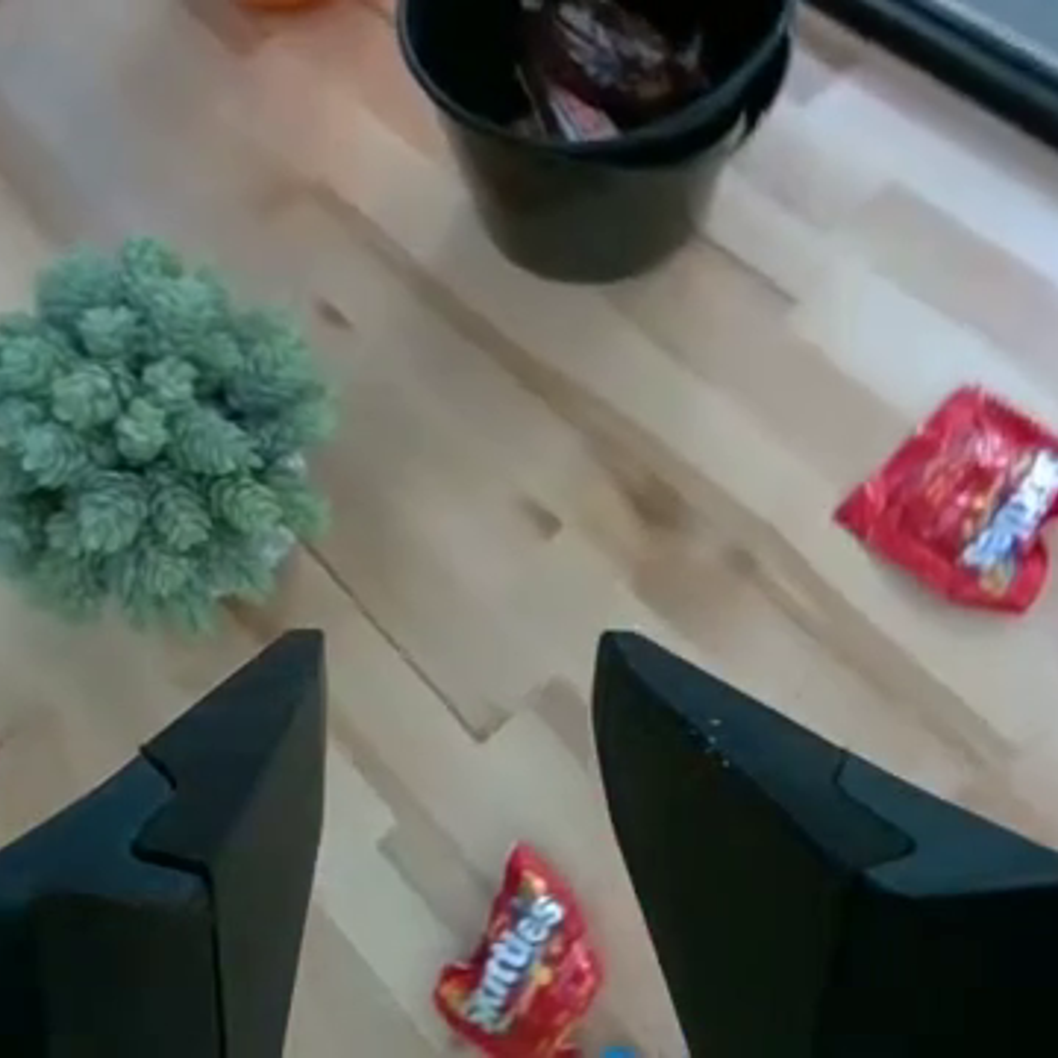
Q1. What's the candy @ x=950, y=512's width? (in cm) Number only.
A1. 6.6

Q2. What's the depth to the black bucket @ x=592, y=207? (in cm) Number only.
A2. 36.9

